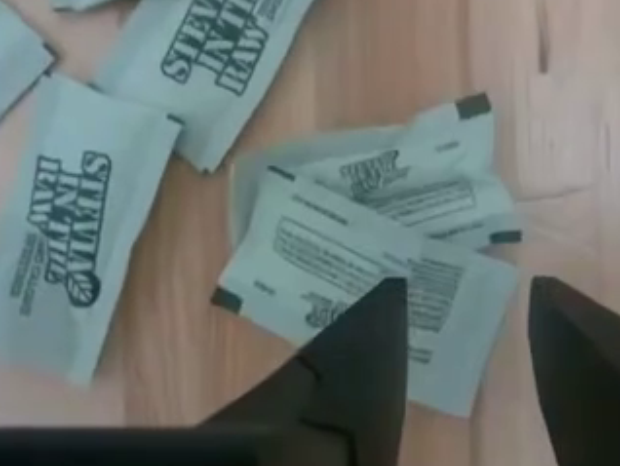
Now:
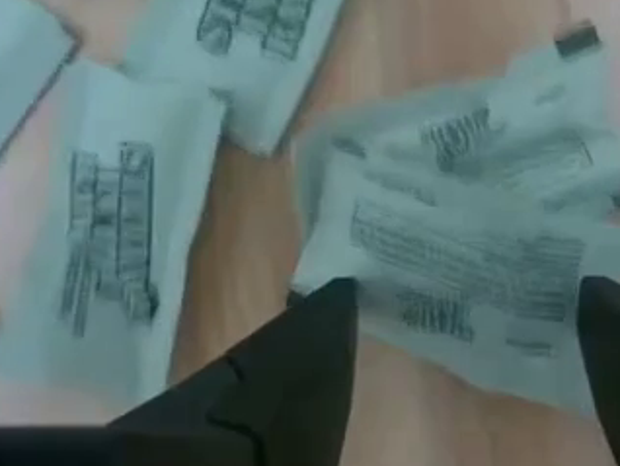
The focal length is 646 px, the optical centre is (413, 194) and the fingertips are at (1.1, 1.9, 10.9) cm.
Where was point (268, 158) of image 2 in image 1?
[210, 175]
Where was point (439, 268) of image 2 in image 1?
[344, 277]
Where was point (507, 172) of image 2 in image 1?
[407, 206]
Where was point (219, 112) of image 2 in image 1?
[173, 132]
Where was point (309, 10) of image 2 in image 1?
[258, 56]
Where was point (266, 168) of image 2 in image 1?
[207, 183]
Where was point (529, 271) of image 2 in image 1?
[417, 287]
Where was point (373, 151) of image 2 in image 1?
[300, 177]
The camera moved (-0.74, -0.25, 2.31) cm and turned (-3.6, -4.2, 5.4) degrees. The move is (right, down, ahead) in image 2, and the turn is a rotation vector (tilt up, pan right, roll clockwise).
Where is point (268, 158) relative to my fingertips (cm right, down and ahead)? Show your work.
Match in image 1: (210, 175)
Lens distortion: small
Without the rotation = (210, 175) rotated by (3.6, 4.2, -5.4) degrees = (258, 152)
Disparity in x = 258 − 268 = -10 px
Pixels from centre = 258 − 413 = -155 px
Depth = (focal length × move right − pixels from centre × move ahead) ÷ disparity = (646 × (-0.74) − (-155) × 2.31) ÷ (-10) = (-478.04 − (-358.05)) ÷ (-10) = -119.99 ÷ (-10) = 12.0 cm
Right of the camera = (x − centre x) × depth ÷ focal length = (268 − 413) × 12.0 ÷ 646 = -2.7 cm
Down from the camera = (y − centre y) × depth ÷ focal length = (158 − 194) × 12.0 ÷ 646 = -0.7 cm
Offset = (right, down, depth) − fingertips = (-2.7, -0.7, 12.0) − (1.1, 1.9, 10.9) = (-3.8, -2.6, 1.1) cm
Between the fingers? no
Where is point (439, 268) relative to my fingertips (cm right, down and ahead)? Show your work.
Match in image 1: (344, 277)
Lens distortion: small
Without the rotation = (344, 277) rotated by (3.6, 4.2, -5.4) degrees = (398, 240)
Disparity in x = 398 − 439 = -41 px
Pixels from centre = 398 − 413 = -15 px
Depth = (focal length × move right − pixels from centre × move ahead) ÷ disparity = (646 × (-0.74) − (-15) × 2.31) ÷ (-41) = (-478.04 − (-34.65)) ÷ (-41) = -443.39 ÷ (-41) = 10.8 cm
Right of the camera = (x − centre x) × depth ÷ focal length = (439 − 413) × 10.8 ÷ 646 = 0.4 cm
Down from the camera = (y − centre y) × depth ÷ focal length = (268 − 194) × 10.8 ÷ 646 = 1.2 cm
Offset = (right, down, depth) − fingertips = (0.4, 1.2, 10.8) − (1.1, 1.9, 10.9) = (-0.7, -0.7, -0.1) cm
Between the fingers? yes
